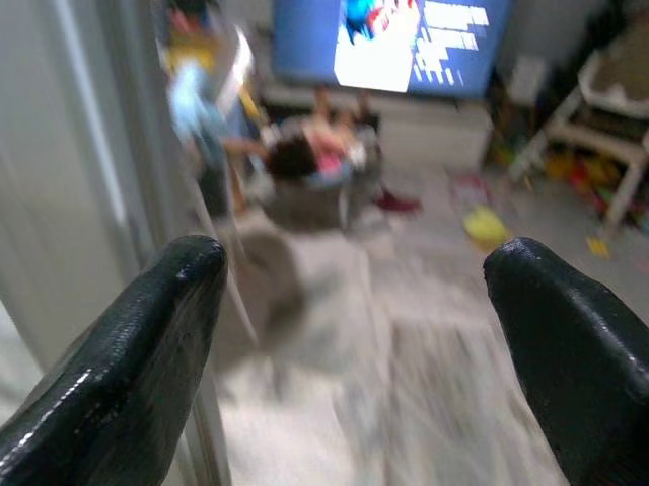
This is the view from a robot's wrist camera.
The range offset of the spot at pixel x=209, y=119 beyond the spot at pixel x=597, y=365 is 67.7 centimetres.
From the camera's viewpoint, the farther of the spot at pixel x=409, y=450 and the spot at pixel x=550, y=303 is the spot at pixel x=409, y=450.
Looking through the camera, the spot at pixel x=363, y=387 is about 99.9 centimetres away.
From where the picture was taken, the spot at pixel x=385, y=469 is about 84.5 centimetres away.
The camera sees the spot at pixel x=337, y=461 at a depth of 85.1 centimetres.
A string stretched from the spot at pixel x=337, y=461 to the spot at pixel x=385, y=469 would measure 10.2 centimetres.
Measured in 3D, the distance from the spot at pixel x=597, y=365 to the spot at pixel x=363, y=387 is 99.5 centimetres.
